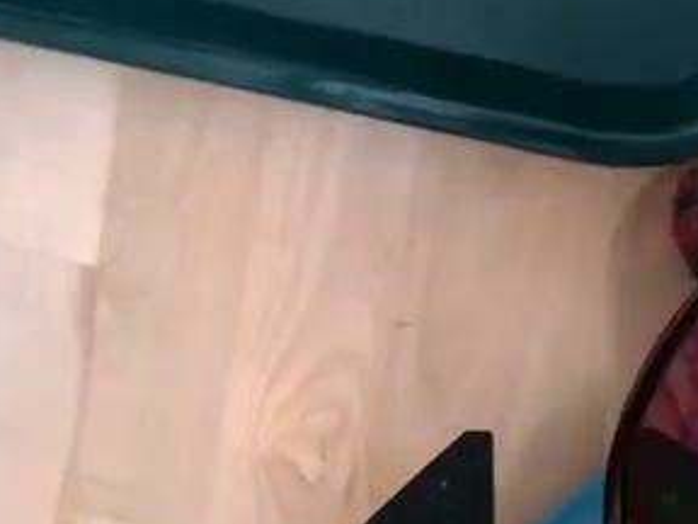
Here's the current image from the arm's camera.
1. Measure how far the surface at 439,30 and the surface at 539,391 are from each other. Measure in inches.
4.6 in.
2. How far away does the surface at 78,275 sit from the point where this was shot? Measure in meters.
0.276 m.
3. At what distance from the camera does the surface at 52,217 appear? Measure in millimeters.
274 mm.
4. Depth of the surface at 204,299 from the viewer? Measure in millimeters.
269 mm.
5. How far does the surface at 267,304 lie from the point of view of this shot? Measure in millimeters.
264 mm.
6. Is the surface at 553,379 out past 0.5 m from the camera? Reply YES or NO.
NO.
